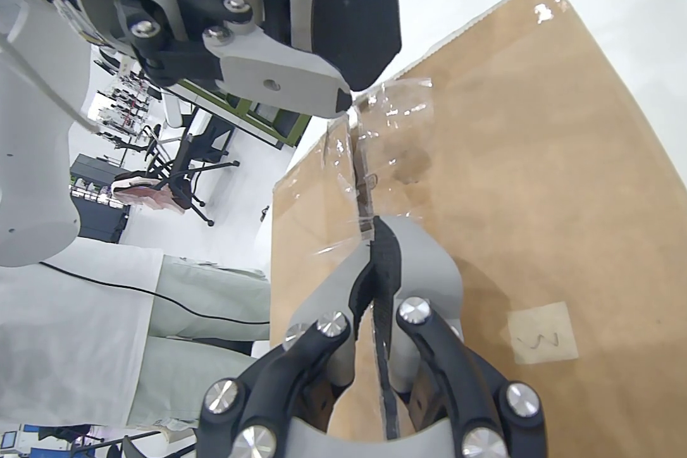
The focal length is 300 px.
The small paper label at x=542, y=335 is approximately 20 millimeters in width.
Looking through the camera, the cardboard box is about 102 millimeters away.
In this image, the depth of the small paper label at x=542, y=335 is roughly 100 millimeters.
